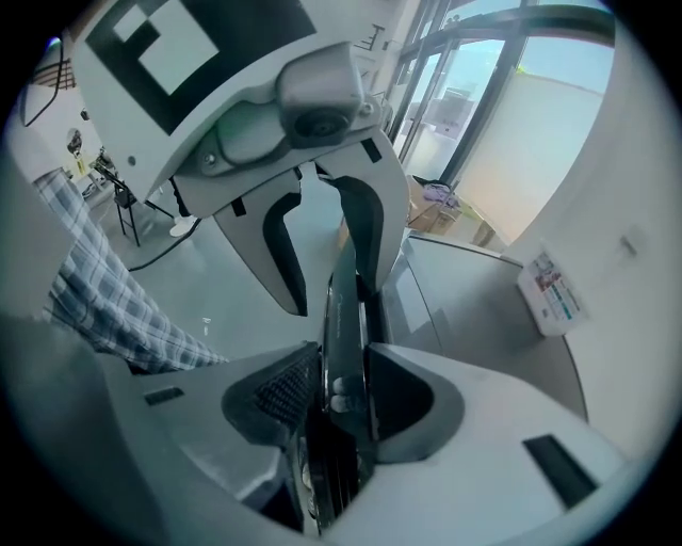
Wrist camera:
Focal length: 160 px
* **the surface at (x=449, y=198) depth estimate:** 89.8cm
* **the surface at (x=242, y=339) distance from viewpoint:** 82.4cm
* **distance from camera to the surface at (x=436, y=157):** 141.6cm
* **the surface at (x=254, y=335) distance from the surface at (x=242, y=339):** 7.6cm
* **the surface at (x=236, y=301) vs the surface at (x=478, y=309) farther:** the surface at (x=236, y=301)
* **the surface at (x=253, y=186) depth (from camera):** 8.9cm
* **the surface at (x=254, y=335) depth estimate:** 86.2cm
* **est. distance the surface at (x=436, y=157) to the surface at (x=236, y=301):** 230.8cm
